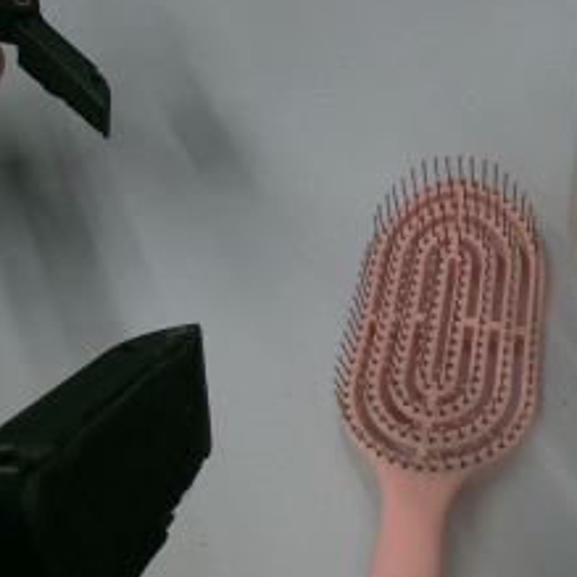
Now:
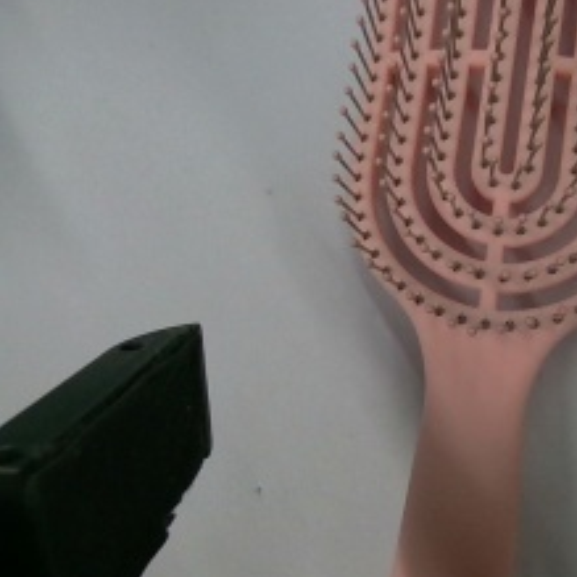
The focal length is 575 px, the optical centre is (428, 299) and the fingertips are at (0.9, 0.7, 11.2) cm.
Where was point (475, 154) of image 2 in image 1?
[417, 369]
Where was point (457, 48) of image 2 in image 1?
[408, 312]
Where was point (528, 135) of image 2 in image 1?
[448, 359]
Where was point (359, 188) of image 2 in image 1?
[347, 389]
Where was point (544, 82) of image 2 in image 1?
[457, 331]
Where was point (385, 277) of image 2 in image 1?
[359, 440]
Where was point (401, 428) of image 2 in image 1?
[366, 554]
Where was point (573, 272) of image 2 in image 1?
[475, 437]
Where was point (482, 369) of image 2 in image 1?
[417, 494]
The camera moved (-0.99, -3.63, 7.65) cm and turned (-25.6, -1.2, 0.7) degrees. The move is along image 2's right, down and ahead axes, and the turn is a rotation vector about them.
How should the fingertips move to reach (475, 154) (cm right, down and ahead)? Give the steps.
Same point in image 1: (417, 369)
Lens distortion: small
Corrected for the turn = (417, 369) rotated by (25.6, 1.2, -0.7) degrees = (428, 105)
Shift in y = 105 - 154 = -49 px
Pixels from centre = 105 - 299 = -194 px
Depth = (focal length * move down - pixels from centre * move ahead) / shift = (575 * (-3.63) - (-194) * 7.65) / (-49) = (-2087.25 - (-1484.1)) / (-49) = -603.15 / (-49) = 12.3 cm
Right of the camera = (x - centre x) * depth / focal length = (475 - 428) * 12.3 / 575 = 1.0 cm
Down from the camera = (y - centre y) * depth / focal length = (154 - 299) * 12.3 / 575 = -3.1 cm
Offset = (right, down, depth) - fingertips = (1.0, -3.1, 12.3) - (0.9, 0.7, 11.2) = (0.1, -3.8, 1.1) cm
Is that point where the fingertips would close? no
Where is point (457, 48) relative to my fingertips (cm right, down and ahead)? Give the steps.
Same point in image 1: (408, 312)
Lens distortion: small
Corrected for the turn = (408, 312) rotated by (25.6, 1.2, -0.7) degrees = (417, 40)
Shift in x = 417 - 457 = -40 px
Pixels from centre = 417 - 428 = -11 px
Depth = (focal length * move right - pixels from centre * move ahead) / shift = (575 * (-0.99) - (-11) * 7.65) / (-40) = (-569.25 - (-84.15)) / (-40) = -485.1 / (-40) = 12.1 cm
Right of the camera = (x - centre x) * depth / focal length = (457 - 428) * 12.1 / 575 = 0.6 cm
Down from the camera = (y - centre y) * depth / focal length = (48 - 299) * 12.1 / 575 = -5.3 cm
Offset = (right, down, depth) - fingertips = (0.6, -5.3, 12.1) - (0.9, 0.7, 11.2) = (-0.3, -6.0, 0.9) cm
Is that point where the fingertips would close? no
